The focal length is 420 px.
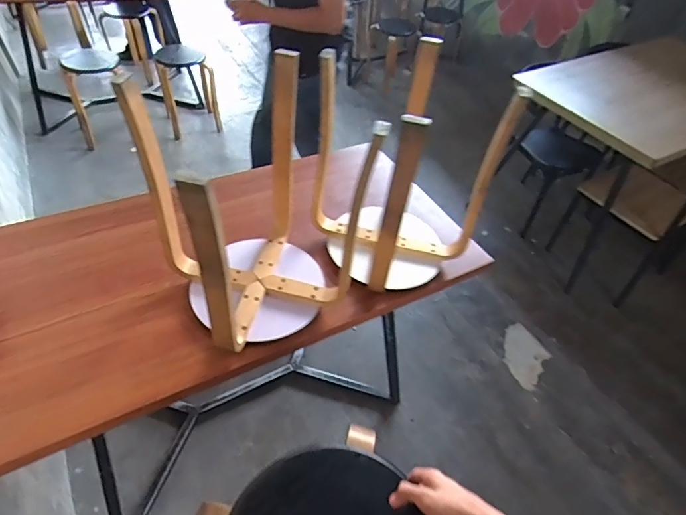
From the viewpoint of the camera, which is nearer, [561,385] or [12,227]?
[12,227]

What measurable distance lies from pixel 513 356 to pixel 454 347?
255 millimetres

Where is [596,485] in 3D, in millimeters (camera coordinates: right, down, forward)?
(877, 789, 1467)

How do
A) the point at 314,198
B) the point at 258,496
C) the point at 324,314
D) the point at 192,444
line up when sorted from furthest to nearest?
the point at 192,444 > the point at 314,198 > the point at 324,314 > the point at 258,496

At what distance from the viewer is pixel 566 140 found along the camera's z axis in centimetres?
224.4

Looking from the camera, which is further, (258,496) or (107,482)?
(107,482)

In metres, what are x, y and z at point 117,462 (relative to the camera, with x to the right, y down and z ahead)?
(-0.680, 0.620, 1.278)

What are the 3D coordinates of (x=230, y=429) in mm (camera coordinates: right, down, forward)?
(-387, 590, 1457)

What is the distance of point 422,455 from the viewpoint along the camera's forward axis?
1.482 m

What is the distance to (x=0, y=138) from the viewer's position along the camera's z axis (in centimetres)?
205.2

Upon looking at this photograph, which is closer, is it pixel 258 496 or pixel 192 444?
pixel 258 496

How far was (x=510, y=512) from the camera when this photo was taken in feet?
4.704

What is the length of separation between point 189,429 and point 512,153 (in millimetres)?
2022

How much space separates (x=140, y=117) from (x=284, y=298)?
43.7 centimetres

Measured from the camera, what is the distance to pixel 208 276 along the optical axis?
2.063ft

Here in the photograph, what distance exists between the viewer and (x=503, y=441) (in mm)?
1525

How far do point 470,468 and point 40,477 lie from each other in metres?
1.300

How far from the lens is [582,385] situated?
173.7 cm

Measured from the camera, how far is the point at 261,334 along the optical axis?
84.8cm

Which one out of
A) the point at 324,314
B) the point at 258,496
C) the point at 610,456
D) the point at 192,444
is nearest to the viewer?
the point at 258,496

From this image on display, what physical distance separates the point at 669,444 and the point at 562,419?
42.2 cm

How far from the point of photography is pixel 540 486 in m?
1.438

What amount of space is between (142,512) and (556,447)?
1397 mm
